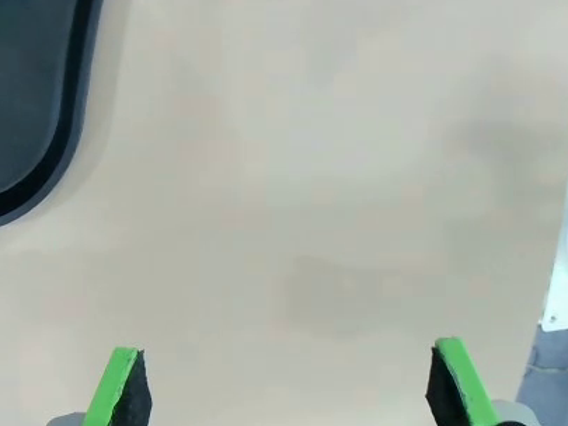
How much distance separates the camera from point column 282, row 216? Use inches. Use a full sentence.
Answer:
Measured from the camera, point column 282, row 216 is 10.3 in away.
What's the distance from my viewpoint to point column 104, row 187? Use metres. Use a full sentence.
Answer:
Point column 104, row 187 sits 0.235 m from the camera.
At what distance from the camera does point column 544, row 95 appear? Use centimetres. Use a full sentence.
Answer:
The estimated depth of point column 544, row 95 from the camera is 29.1 cm.
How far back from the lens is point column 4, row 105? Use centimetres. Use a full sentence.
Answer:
From where the picture was taken, point column 4, row 105 is about 21.3 cm away.
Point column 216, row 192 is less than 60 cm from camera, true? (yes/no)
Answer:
yes
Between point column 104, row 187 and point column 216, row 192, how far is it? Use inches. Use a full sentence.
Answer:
The distance from point column 216, row 192 to point column 104, row 187 is 2.2 in.
